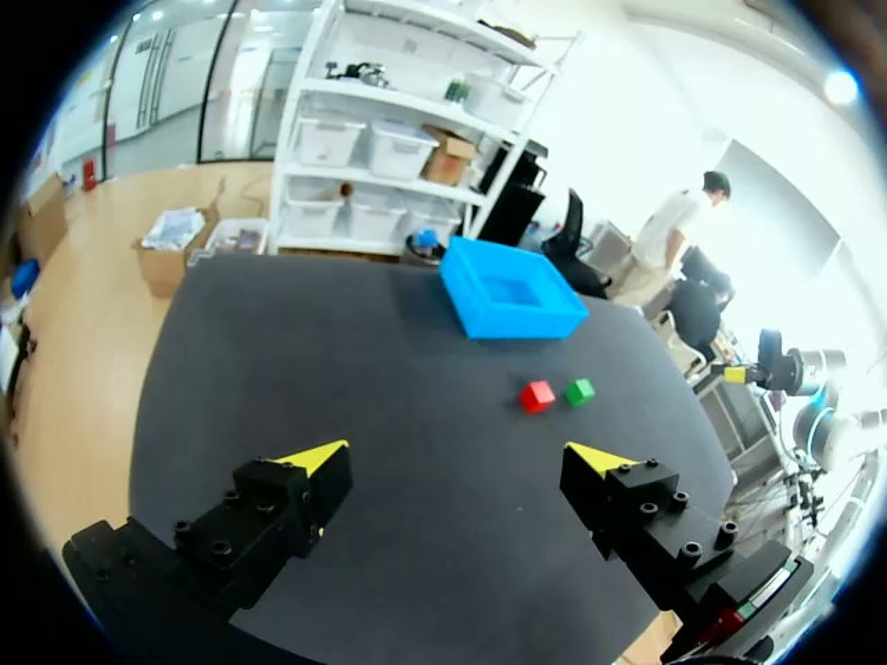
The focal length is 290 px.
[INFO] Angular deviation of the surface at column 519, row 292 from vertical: 86 degrees
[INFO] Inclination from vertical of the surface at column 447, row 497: 90 degrees
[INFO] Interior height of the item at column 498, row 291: 2.7 inches
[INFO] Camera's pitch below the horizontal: 41 degrees
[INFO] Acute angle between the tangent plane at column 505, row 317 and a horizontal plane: 87 degrees
